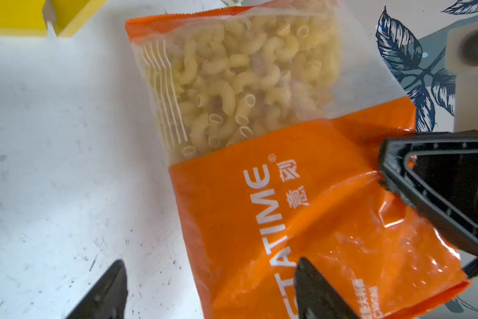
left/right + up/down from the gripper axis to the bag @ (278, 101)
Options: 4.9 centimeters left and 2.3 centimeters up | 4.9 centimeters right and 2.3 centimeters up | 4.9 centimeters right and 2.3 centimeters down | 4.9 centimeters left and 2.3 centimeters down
4.9 centimeters right and 2.3 centimeters up
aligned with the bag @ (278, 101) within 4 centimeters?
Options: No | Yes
No
